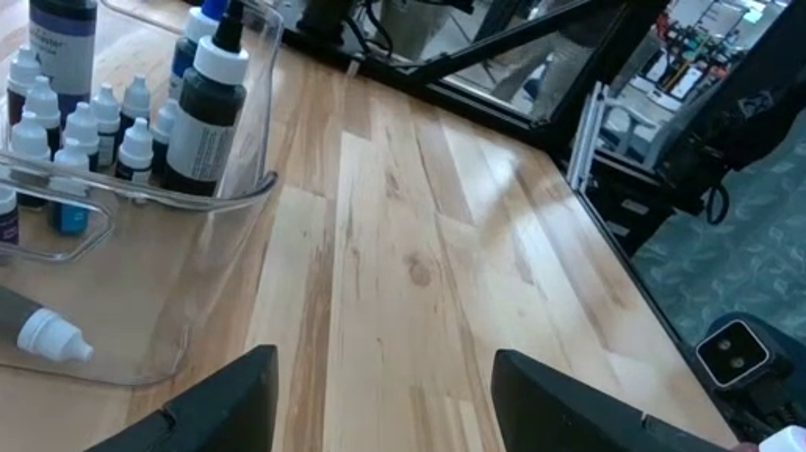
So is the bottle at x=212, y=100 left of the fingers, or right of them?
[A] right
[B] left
B
